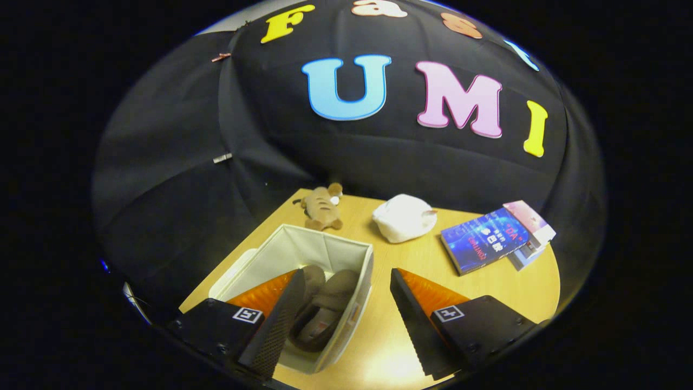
lens-to-spot at pixel (x=207, y=243) distance = 64 cm
the spot at pixel (x=448, y=193) depth value = 67 cm
camera depth of the spot at pixel (x=420, y=149) = 61 cm
d(the spot at pixel (x=420, y=149), the spot at pixel (x=337, y=203)) = 40 cm
distance from camera to the spot at pixel (x=211, y=192) = 68 cm
depth at the spot at pixel (x=342, y=154) = 71 cm
the spot at pixel (x=340, y=95) z distance from camera = 55 cm
distance from camera to the spot at pixel (x=337, y=203) = 69 cm
